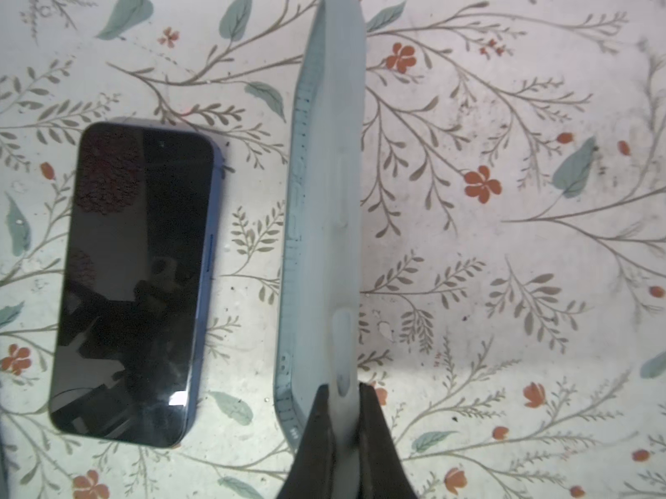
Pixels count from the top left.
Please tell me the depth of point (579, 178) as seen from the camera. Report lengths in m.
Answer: Maybe 0.138 m.
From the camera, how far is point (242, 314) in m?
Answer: Point (242, 314) sits about 0.150 m away.
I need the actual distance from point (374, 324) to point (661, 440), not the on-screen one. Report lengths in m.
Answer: Approximately 0.155 m.
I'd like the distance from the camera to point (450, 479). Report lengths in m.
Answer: Around 0.141 m.
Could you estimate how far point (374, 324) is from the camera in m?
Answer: It's 0.144 m away.
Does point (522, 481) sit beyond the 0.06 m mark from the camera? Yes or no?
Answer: Yes
